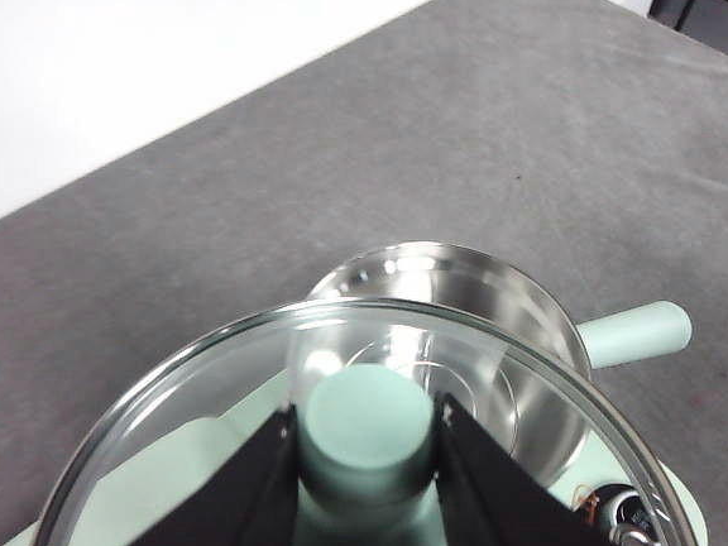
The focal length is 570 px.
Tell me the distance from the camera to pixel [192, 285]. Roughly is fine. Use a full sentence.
Relative to the camera, pixel [192, 285] sits at a depth of 49 cm.
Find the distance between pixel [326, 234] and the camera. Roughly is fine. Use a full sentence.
The distance from the camera to pixel [326, 234] comes out to 53 cm.
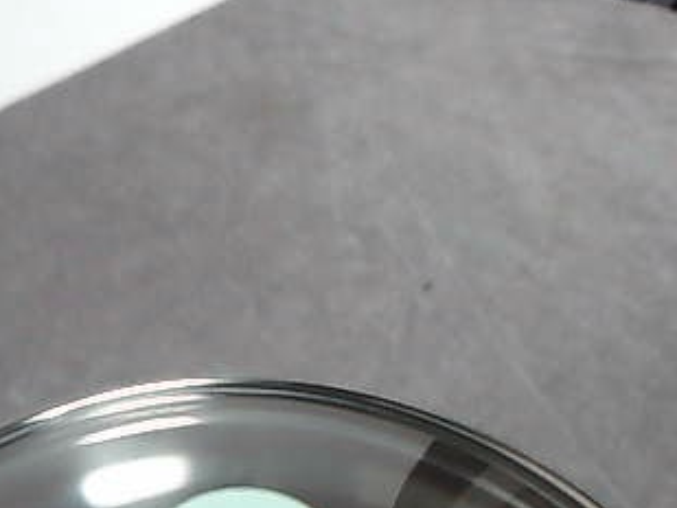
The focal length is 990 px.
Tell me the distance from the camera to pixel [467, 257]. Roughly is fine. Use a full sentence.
Relative to the camera, pixel [467, 257] sits at a depth of 49 cm.
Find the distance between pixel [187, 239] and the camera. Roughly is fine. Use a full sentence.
The distance from the camera to pixel [187, 239] comes out to 49 cm.
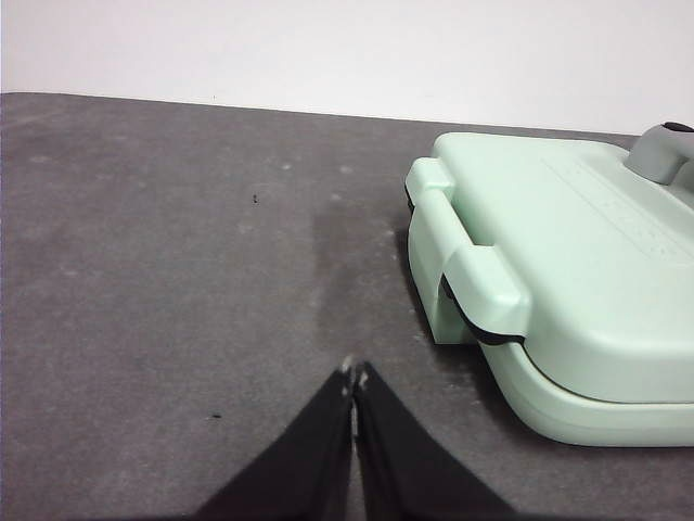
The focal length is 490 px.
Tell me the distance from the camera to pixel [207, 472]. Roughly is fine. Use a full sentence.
Relative to the camera, pixel [207, 472] sits at a depth of 22 cm.
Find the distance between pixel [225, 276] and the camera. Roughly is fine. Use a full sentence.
The distance from the camera to pixel [225, 276] comes out to 35 cm.
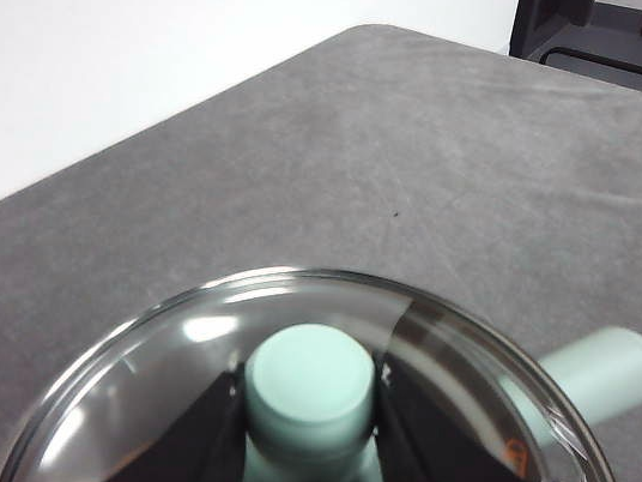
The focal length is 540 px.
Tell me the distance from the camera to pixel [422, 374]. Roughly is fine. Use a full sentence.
Relative to the camera, pixel [422, 374] sits at a depth of 18 cm.
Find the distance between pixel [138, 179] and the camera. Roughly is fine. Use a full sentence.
The distance from the camera to pixel [138, 179] comes out to 51 cm.
